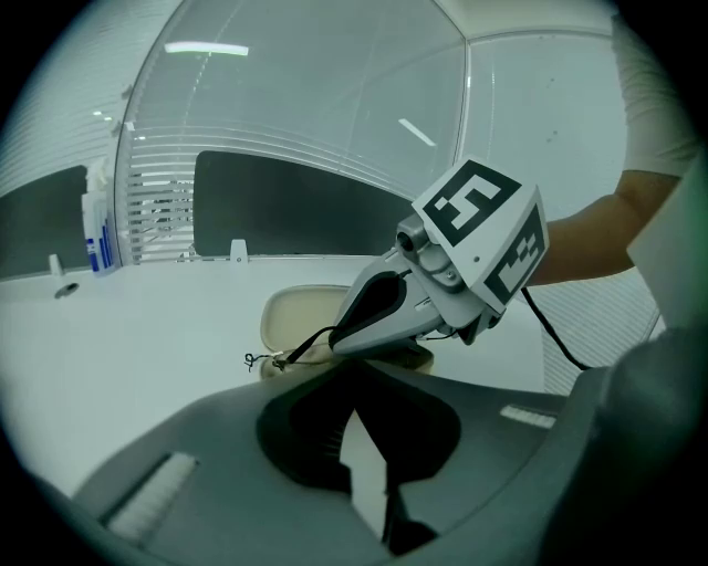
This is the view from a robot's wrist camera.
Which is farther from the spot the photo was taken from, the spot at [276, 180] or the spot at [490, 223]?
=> The spot at [276, 180].
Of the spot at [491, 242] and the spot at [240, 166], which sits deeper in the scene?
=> The spot at [240, 166].
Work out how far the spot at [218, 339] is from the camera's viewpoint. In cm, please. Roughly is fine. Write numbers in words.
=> Sixteen centimetres.
